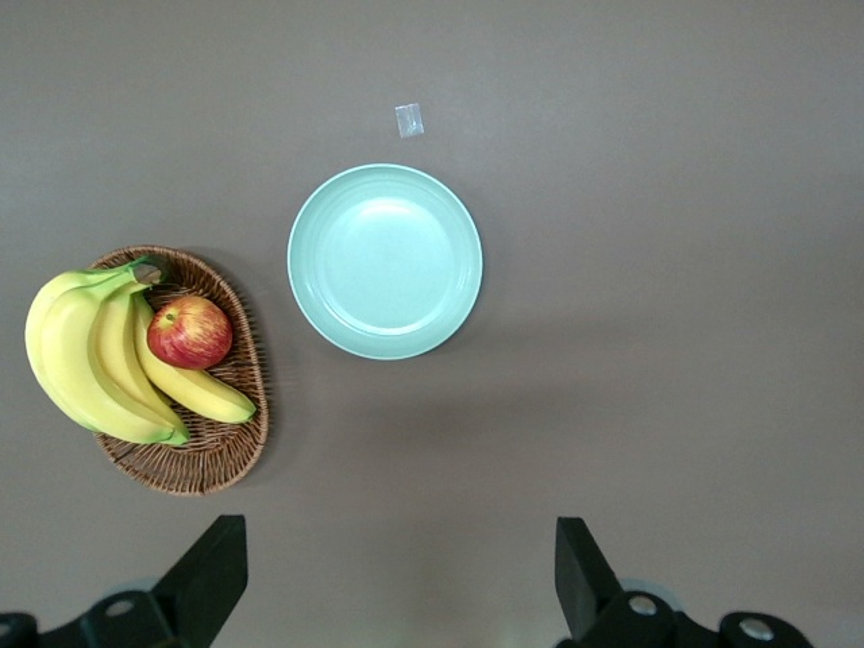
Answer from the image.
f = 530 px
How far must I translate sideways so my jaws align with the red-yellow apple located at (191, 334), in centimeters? I'd say 22.8 cm to the left.
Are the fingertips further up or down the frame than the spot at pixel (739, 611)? In the frame, the fingertips appear further up.
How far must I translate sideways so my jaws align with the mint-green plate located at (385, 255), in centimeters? I'd say 4.3 cm to the left.
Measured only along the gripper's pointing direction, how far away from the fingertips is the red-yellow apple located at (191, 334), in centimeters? Roughly 34.4 cm.
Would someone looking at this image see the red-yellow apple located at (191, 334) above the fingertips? Yes.
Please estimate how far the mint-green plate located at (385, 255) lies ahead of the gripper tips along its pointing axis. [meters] The mint-green plate located at (385, 255) is 0.390 m ahead.
